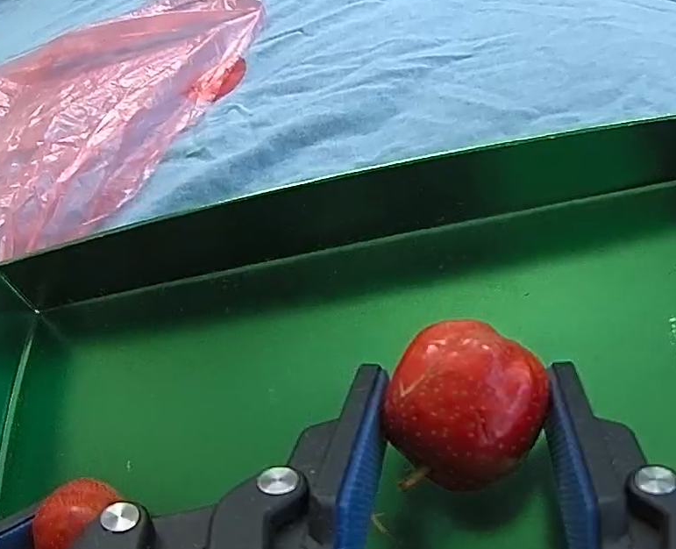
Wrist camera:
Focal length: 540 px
Is the surface at (470, 273) farther from the camera than the surface at (671, 524), or is it the other way around?
=> The surface at (470, 273) lies farther out.
Tell me how far into the scene the surface at (12, 373) sits, measured from the camera.
=> The camera is 0.195 m from the surface at (12, 373).
Is the gap between the camera and the surface at (390, 57) smaller than 0.7 m? Return a boolean.
=> True
Please compare the surface at (453, 430) and the surface at (519, 224) and say which is nearer to the camera.
=> Looks like the surface at (453, 430).
Report the depth value at the surface at (376, 450).
=> The depth is 0.104 m.
In three-dimensional space, how far apart are the surface at (376, 450) and the surface at (453, 430)?
=> ~0.017 m
